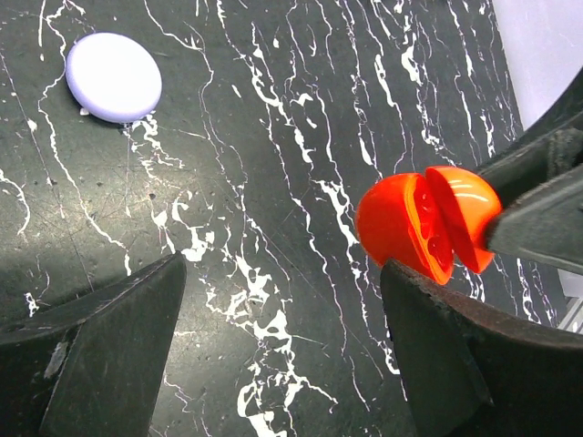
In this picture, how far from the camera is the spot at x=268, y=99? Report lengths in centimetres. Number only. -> 27.3
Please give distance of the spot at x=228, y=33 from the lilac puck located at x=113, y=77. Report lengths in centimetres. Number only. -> 10.2
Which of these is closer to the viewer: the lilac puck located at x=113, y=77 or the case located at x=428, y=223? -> case
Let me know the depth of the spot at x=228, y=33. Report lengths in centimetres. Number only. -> 25.8
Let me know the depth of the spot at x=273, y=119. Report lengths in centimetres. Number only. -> 27.4
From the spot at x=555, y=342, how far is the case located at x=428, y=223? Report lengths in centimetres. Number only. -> 7.4
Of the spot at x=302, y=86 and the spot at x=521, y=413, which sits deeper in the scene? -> spot at x=302, y=86
